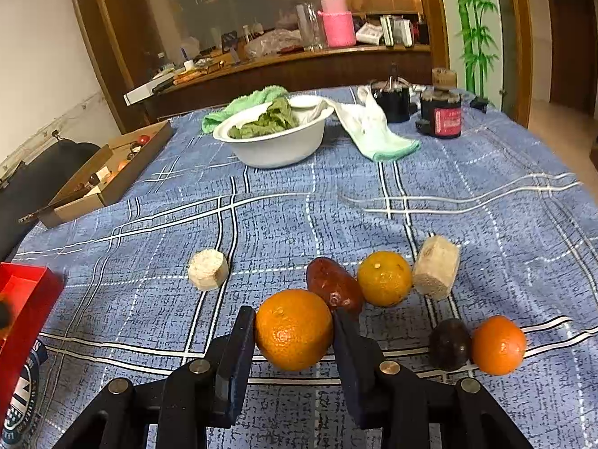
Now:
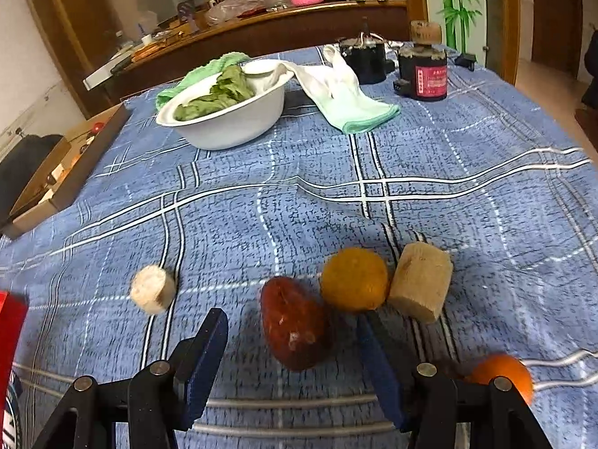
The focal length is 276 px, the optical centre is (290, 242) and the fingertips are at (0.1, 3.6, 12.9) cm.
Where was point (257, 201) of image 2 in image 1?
[306, 204]
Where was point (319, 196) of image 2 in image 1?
[354, 206]
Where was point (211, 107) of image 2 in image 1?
[263, 131]
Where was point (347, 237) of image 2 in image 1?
[376, 234]
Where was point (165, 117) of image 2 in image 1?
[220, 134]
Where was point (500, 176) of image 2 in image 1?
[498, 196]
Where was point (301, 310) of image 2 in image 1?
[339, 278]
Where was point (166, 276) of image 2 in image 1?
[223, 258]
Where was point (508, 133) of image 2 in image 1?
[509, 163]
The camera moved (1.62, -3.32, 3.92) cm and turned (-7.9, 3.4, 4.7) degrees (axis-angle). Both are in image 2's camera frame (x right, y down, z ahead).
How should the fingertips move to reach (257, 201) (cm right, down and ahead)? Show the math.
Match in image 1: (306, 204)
Lens distortion: small
Without the rotation = (306, 204) rotated by (7.9, -3.4, -4.7) degrees = (285, 164)
Parallax in y = 164 - 201 = -37 px
Pixels from centre = 164 - 242 = -78 px
Depth = (focal length * move down - pixels from centre * move ahead) / parallax = (276 * (-3.32) - (-78) * 3.92) / (-37) = (-916.32 - (-305.76)) / (-37) = -610.56 / (-37) = 16.5 cm
Right of the camera = (x - centre x) * depth / focal length = (257 - 290) * 16.5 / 276 = -2.0 cm
Down from the camera = (y - centre y) * depth / focal length = (201 - 242) * 16.5 / 276 = -2.5 cm
From the fingertips = (right, down, depth) - fingertips = (-2.0, -2.5, 16.5) - (0.1, 3.6, 12.9) = (-2.1, -6.1, 3.6) cm
Between the fingers? no
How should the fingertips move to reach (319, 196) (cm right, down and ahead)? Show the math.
Match in image 1: (354, 206)
Lens distortion: small
Without the rotation = (354, 206) rotated by (7.9, -3.4, -4.7) degrees = (334, 162)
Parallax in y = 162 - 196 = -34 px
Pixels from centre = 162 - 242 = -80 px
Depth = (focal length * move down - pixels from centre * move ahead) / parallax = (276 * (-3.32) - (-80) * 3.92) / (-34) = (-916.32 - (-313.6)) / (-34) = -602.72 / (-34) = 17.7 cm
Right of the camera = (x - centre x) * depth / focal length = (319 - 290) * 17.7 / 276 = 1.9 cm
Down from the camera = (y - centre y) * depth / focal length = (196 - 242) * 17.7 / 276 = -2.9 cm
From the fingertips = (right, down, depth) - fingertips = (1.9, -2.9, 17.7) - (0.1, 3.6, 12.9) = (1.8, -6.5, 4.8) cm
Between the fingers? no
